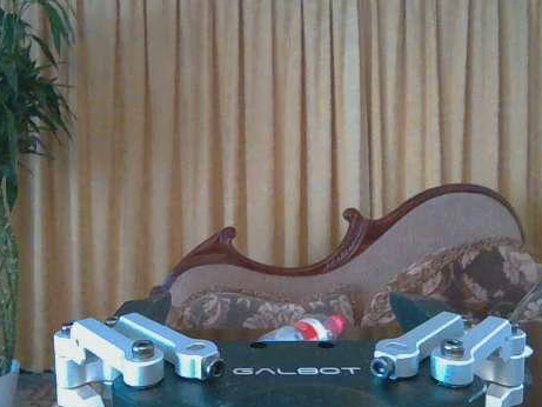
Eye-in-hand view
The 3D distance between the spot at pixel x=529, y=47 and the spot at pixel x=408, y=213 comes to 1.45 metres.
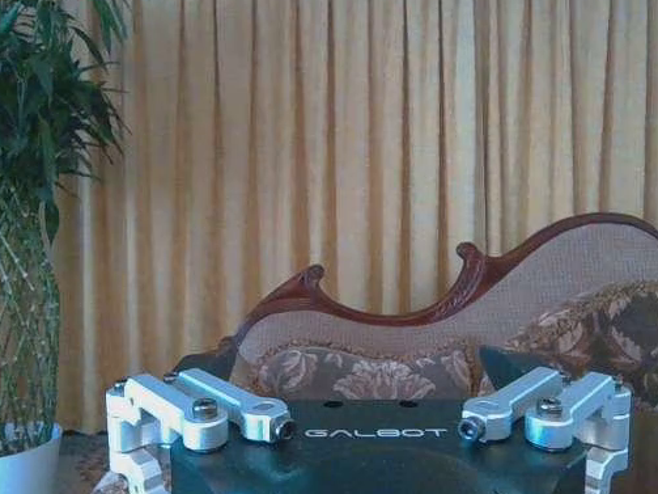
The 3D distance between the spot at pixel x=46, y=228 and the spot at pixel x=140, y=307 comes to 0.63 metres.
